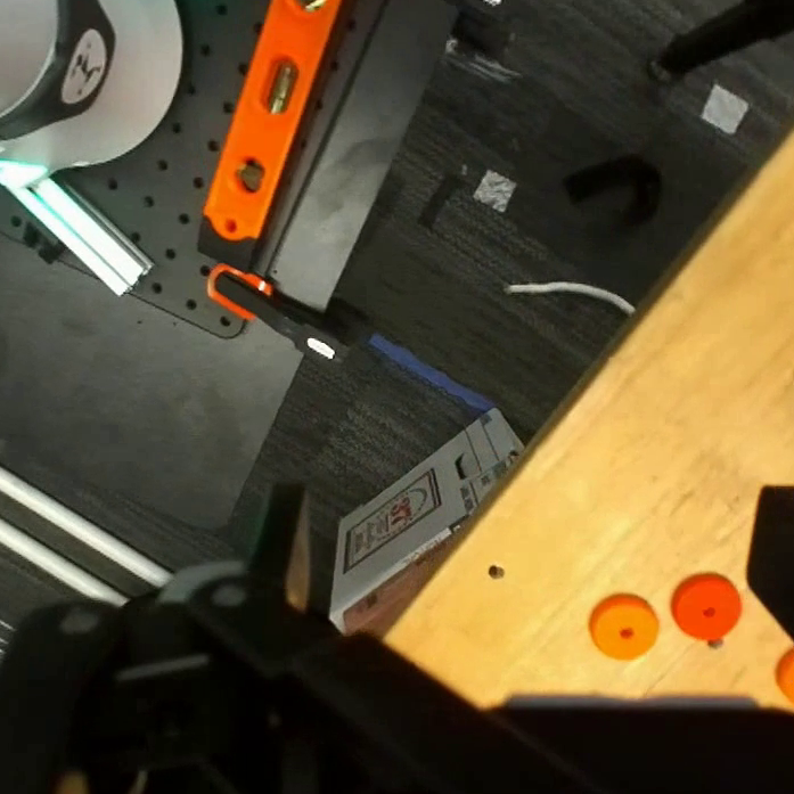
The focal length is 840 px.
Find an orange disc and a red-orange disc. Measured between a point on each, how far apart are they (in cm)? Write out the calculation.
Orange disc: pixel (624, 617), depth ≈ 46.6 cm
Red-orange disc: pixel (791, 674), depth ≈ 47.1 cm
Difference in the image plane ≈ 10.1 cm
Depth difference = 47.1 - 46.6 = 0.5 cm
Total distance = sqrt(difference in the image plane^2 + depth difference^2) = sqrt(10.1^2 + 0.5^2) = 10.1 cm
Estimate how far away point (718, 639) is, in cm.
47.3
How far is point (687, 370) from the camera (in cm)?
43.3
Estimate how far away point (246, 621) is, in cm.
10.9
